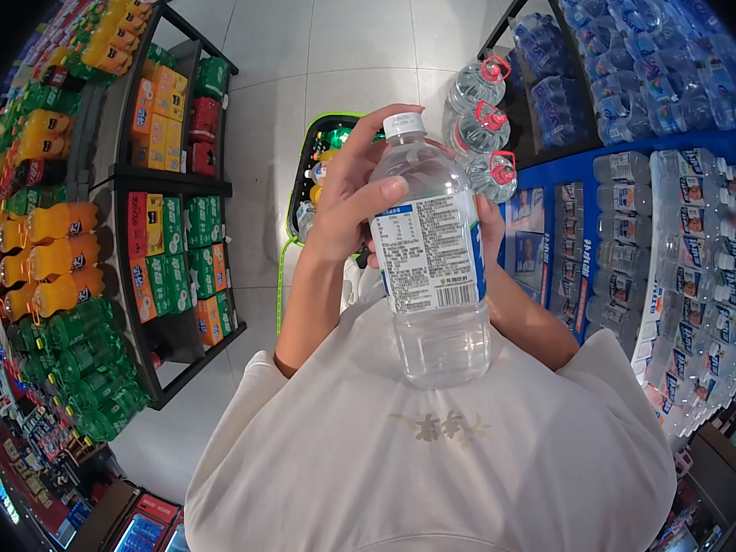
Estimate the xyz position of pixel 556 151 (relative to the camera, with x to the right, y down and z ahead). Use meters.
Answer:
(0.650, -0.451, 0.768)

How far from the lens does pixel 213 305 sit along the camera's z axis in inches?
48.20

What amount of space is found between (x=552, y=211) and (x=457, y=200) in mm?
911

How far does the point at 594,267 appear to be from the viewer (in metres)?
0.616

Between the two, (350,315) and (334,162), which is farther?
(350,315)

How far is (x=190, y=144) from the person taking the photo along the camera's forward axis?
1.022 meters

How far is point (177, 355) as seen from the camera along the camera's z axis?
1.057 m

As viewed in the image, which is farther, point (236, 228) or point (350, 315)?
point (236, 228)

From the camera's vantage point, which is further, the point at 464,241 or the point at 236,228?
the point at 236,228

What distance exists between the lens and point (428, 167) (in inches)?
7.49

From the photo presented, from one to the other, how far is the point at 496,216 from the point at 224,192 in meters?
1.492

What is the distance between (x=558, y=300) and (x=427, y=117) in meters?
1.027

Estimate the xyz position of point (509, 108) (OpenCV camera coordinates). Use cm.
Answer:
(69.1, -85.6, 111.2)

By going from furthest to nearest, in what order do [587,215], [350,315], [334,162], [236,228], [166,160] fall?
[236,228]
[166,160]
[587,215]
[350,315]
[334,162]

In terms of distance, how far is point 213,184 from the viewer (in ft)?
4.087

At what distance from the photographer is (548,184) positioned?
2.803 ft

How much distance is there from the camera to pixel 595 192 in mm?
572

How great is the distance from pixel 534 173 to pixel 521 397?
107.0 cm

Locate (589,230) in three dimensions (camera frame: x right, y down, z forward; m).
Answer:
(0.627, -0.142, 0.625)

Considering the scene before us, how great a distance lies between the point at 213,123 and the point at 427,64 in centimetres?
115.2

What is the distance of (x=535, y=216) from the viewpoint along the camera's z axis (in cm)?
103.1

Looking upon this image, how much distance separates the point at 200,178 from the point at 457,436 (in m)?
1.446

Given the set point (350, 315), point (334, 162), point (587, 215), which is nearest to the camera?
point (334, 162)
